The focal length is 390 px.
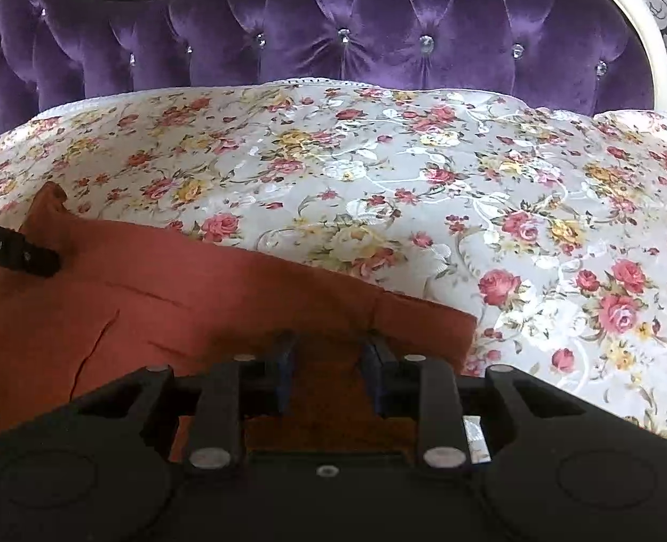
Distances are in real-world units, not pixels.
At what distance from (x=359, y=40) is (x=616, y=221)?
308 mm

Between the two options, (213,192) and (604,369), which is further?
(213,192)

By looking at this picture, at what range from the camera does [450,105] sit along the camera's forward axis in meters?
0.344

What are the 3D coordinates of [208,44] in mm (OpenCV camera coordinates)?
(-153, -275, 412)

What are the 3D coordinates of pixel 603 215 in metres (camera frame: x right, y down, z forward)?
(0.189, -0.036, 0.230)

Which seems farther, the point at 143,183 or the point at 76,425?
the point at 143,183

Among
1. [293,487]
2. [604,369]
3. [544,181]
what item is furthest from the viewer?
[544,181]

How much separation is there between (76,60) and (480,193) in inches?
22.67

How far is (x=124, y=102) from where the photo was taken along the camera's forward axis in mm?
417

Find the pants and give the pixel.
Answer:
(154,311)

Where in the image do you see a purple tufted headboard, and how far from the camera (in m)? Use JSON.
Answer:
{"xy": [378, 33], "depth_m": 0.362}

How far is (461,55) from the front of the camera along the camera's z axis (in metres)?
0.358

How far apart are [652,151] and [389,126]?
28.0cm

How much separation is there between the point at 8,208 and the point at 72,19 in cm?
33.5

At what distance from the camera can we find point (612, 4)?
285 millimetres

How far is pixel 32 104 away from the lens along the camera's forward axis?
18.42 inches

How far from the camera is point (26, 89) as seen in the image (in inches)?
17.74

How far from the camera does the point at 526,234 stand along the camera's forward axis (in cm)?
22.2

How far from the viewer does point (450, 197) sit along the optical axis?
25.2 cm
